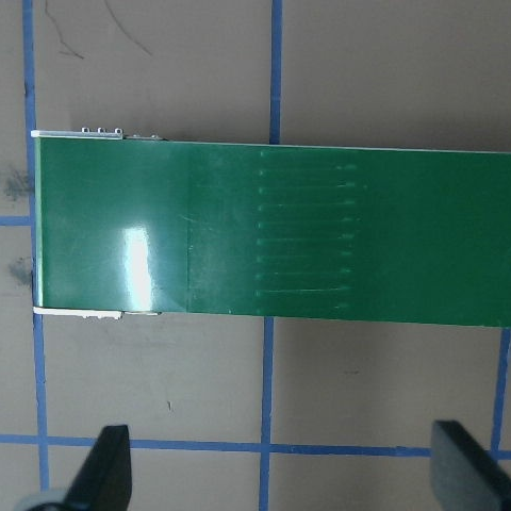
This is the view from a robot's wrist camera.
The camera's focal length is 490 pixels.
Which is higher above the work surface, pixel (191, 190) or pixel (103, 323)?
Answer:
Pixel (191, 190) is higher.
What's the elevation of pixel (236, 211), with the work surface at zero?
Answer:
It's 0.069 m up.
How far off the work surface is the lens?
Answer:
The camera is at 0.495 m.
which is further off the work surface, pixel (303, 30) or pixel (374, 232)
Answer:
Pixel (374, 232) is higher.
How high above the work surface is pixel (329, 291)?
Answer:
Its height is 0.069 m.
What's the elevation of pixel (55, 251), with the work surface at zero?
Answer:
It's 0.070 m up.
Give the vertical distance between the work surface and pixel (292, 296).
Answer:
Its height is 0.070 m.
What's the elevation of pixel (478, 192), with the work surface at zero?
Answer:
It's 0.068 m up.
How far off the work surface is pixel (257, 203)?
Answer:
It's 0.069 m up.
